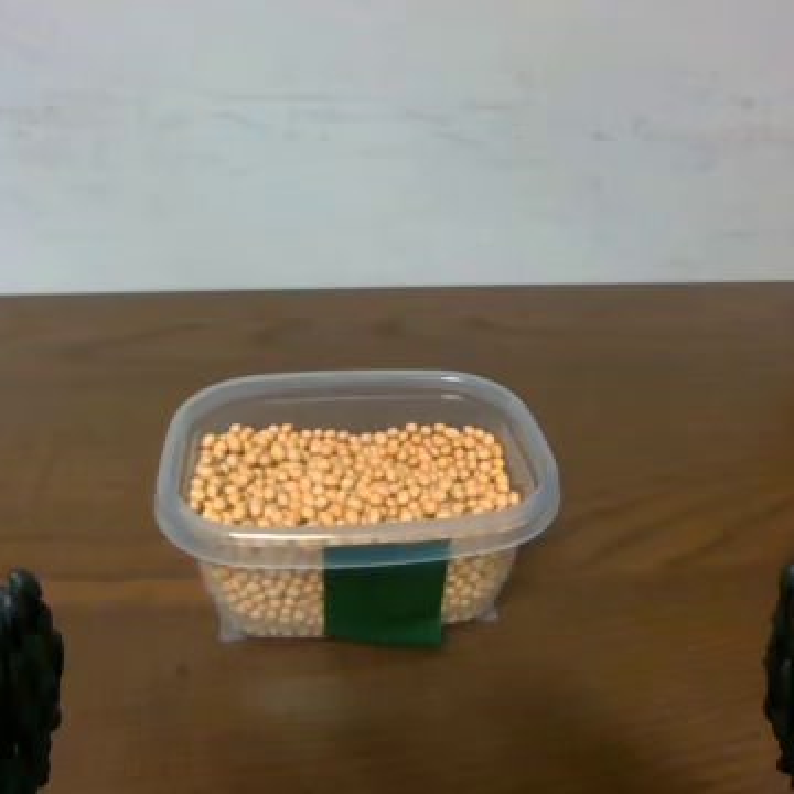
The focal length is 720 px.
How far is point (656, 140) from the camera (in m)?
0.598
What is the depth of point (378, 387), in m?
0.348
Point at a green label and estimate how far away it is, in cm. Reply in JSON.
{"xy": [384, 598], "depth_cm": 27.9}
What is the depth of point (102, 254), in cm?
57.1
